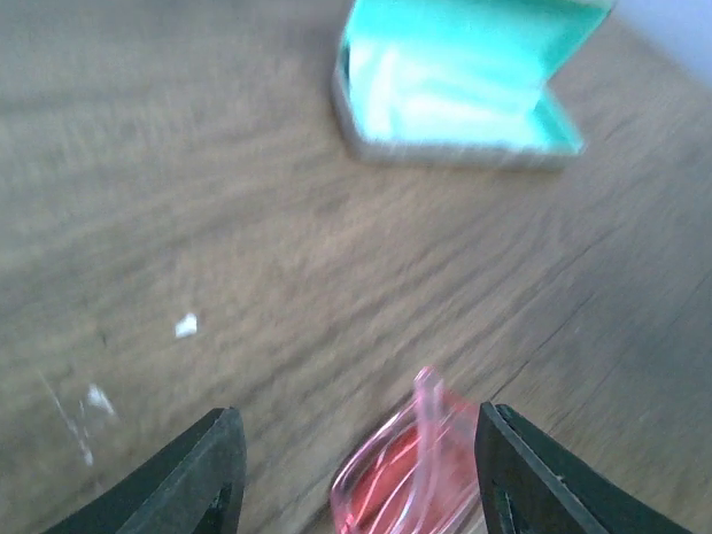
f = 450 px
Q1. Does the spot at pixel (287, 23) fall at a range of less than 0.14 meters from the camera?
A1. No

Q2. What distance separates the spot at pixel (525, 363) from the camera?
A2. About 0.205 meters.

